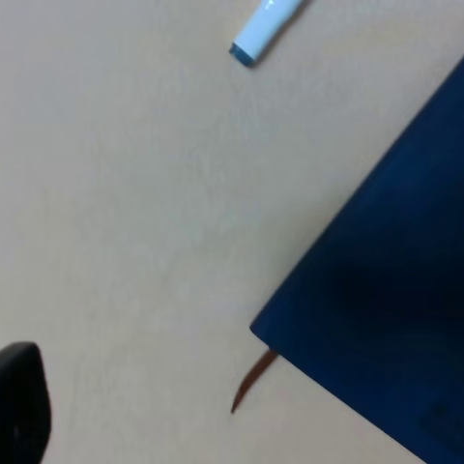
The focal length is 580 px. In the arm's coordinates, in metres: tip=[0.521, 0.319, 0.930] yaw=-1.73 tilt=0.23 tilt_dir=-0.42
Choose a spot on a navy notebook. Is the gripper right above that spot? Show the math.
Navy notebook: at (420, 304)
Spot straight below the gripper: (250, 229)
Offset right in the image ≈ 0.086 m
Offset up in the image ≈ -0.039 m
Image right, in the arm's axes = (cos(yaw), sin(yaw)) = (cos(-1.73), sin(-1.73)) = (-0.159, -0.987)
Image up, in the arm's axes = (-sin(yaw), cos(yaw)) = (0.987, -0.159)
Move = offset right × image right + offset up × image up = 0.086 × (-0.159, -0.987) + (-0.039) × (0.987, -0.159) = (-0.052, -0.079) m
Goal = tip + move = (0.521, 0.319) + (-0.052, -0.079) = (0.469, 0.240) m
Length of the move = √((-0.052)² + (-0.079)²) = 0.095 m
Lined up (within 0.02 m)? 0.095 ≥ 0.02, so no
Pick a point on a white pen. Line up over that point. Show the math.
White pen: at (268, 19)
Spot straight below the gripper: (250, 229)
Offset right in the image ≈ 0.009 m
Offset up in the image ≈ 0.101 m
Image right, in the arm's axes = (cos(yaw), sin(yaw)) = (cos(-1.73), sin(-1.73)) = (-0.159, -0.987)
Image up, in the arm's axes = (-sin(yaw), cos(yaw)) = (0.987, -0.159)
Move = offset right × image right + offset up × image up = 0.009 × (-0.159, -0.987) + 0.101 × (0.987, -0.159) = (0.098, -0.025) m
Goal = tip + move = (0.521, 0.319) + (0.098, -0.025) = (0.619, 0.294) m
Length of the move = √(0.098² + (-0.025)²) = 0.101 m
Already lined up (within 0.02 m)? 0.101 ≥ 0.02, so no
